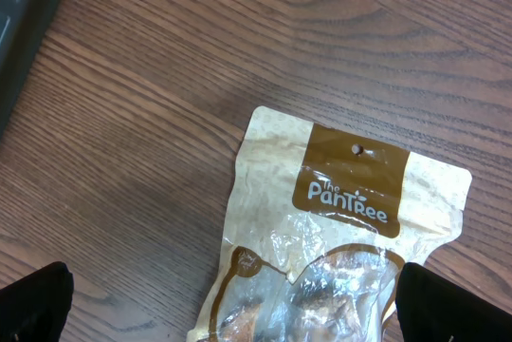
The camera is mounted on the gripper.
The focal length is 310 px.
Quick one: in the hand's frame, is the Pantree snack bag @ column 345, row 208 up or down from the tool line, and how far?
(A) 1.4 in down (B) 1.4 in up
A
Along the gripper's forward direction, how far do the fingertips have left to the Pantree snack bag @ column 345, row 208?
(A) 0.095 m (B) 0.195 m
A
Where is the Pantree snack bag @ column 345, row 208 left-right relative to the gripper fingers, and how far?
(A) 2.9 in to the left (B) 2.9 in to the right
B
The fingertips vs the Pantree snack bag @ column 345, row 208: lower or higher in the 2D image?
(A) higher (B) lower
B
